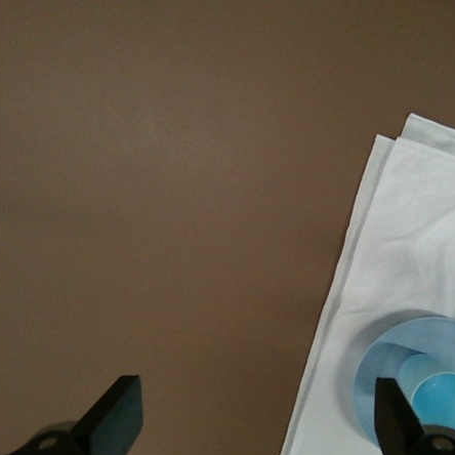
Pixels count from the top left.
[request] Lateral offset, tool tip to the blue cup, in cm?
[reply] right: 20.7
[request] From the fingertips, how far forward (along the gripper axis) is the blue cup, in cm? Leave out the unit.
[reply] 31.4
